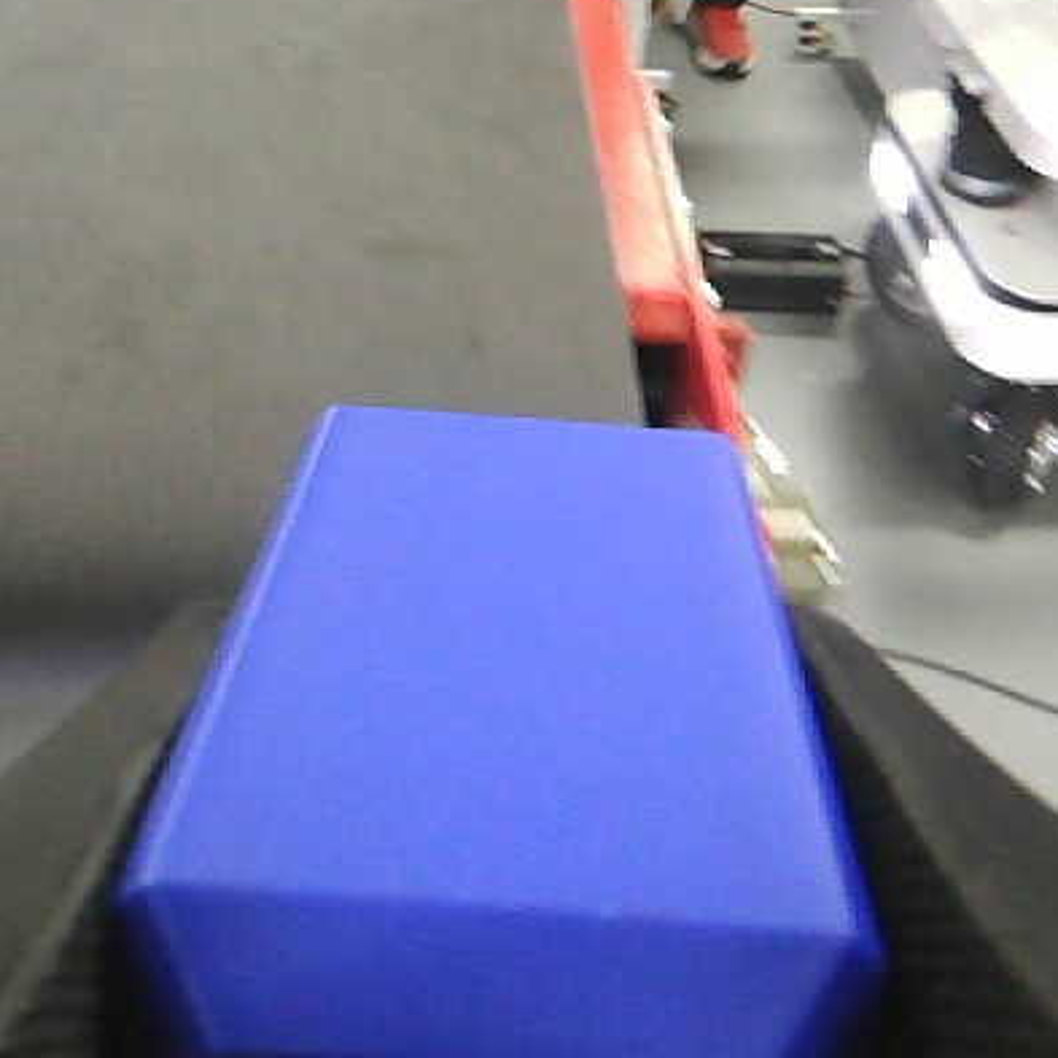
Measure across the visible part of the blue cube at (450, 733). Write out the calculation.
Physical size: about 4.5 cm
Endpoints: (181, 733), (817, 733)
Size in pixels = 817 - 181 = 636 px
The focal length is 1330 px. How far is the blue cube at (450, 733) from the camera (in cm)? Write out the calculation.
Distance = focal length * physical size / size in pixels = 1330 * 4.5 / 636 = 9.4 cm
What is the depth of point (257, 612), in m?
0.105
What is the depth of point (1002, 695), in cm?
144.8
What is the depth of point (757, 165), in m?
2.346
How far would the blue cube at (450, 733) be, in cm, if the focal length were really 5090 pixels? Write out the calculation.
Distance = focal length * physical size / size in pixels = 5090 * 4.5 / 636 = 36.0 cm
